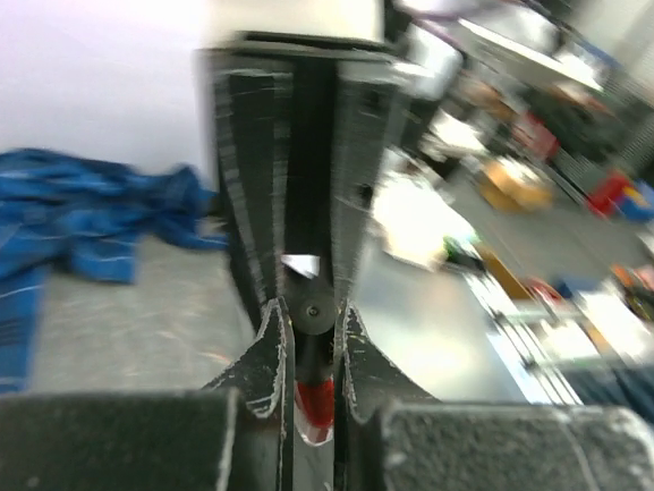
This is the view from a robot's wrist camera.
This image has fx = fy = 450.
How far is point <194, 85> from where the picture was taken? ~701 mm
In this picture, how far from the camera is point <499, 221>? ~2956 mm
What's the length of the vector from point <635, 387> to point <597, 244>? ~2670 mm
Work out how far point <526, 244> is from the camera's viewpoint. ~2833 mm
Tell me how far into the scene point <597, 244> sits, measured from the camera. ~3217 mm
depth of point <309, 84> ~152 mm
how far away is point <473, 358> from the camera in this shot ~773 mm
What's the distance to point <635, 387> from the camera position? ~918 mm
